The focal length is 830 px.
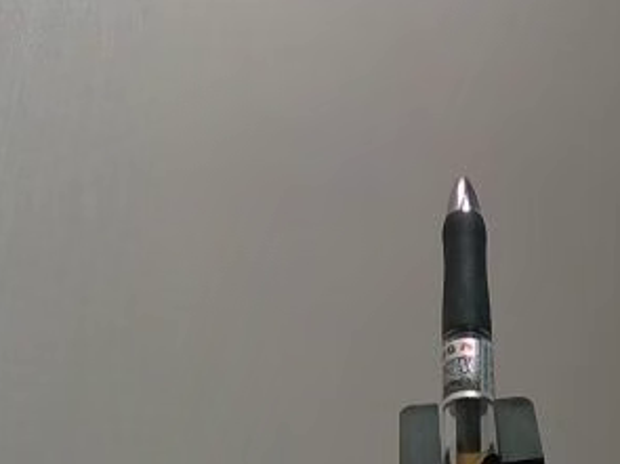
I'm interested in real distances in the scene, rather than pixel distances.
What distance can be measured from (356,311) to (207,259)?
0.268 ft

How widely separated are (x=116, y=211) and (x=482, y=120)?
22.1 centimetres

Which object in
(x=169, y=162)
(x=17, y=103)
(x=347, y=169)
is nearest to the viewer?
(x=17, y=103)

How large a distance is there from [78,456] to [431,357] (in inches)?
7.03

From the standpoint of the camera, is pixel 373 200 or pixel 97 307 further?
pixel 373 200

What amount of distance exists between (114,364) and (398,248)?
15.2cm

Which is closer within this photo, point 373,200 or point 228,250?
point 228,250

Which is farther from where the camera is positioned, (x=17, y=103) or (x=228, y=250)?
(x=228, y=250)

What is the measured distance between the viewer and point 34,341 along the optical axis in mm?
327

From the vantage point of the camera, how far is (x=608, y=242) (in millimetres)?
525

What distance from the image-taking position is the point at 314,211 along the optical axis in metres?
0.400

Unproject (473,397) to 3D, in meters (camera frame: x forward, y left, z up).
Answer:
(0.176, -0.035, -0.035)

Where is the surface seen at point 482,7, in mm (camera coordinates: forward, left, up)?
(479, -103, 135)

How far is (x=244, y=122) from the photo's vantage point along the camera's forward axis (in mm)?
385

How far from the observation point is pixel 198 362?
36.1 cm

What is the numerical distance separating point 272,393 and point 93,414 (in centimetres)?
7.8

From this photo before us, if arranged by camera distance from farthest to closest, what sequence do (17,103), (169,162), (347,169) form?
(347,169) > (169,162) > (17,103)

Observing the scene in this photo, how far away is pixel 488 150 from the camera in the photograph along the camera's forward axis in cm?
47.1

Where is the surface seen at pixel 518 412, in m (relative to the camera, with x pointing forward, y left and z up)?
(0.172, -0.043, -0.038)

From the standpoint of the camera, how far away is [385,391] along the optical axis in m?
0.413

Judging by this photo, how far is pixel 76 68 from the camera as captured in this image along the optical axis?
346 millimetres

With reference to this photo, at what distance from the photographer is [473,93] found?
18.45 inches
